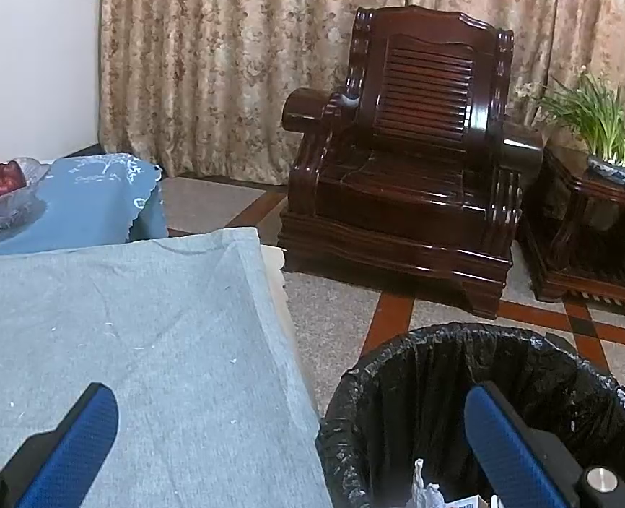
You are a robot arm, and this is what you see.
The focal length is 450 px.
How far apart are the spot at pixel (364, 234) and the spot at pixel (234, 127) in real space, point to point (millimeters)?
roughly 1228 millimeters
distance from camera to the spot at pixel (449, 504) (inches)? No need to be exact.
roughly 19 inches
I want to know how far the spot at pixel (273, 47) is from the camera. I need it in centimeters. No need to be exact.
roughly 210 centimeters
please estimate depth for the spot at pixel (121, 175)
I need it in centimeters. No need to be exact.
roughly 99 centimeters
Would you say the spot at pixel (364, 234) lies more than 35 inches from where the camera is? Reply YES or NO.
YES
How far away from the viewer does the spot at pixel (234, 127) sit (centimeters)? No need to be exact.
roughly 233 centimeters
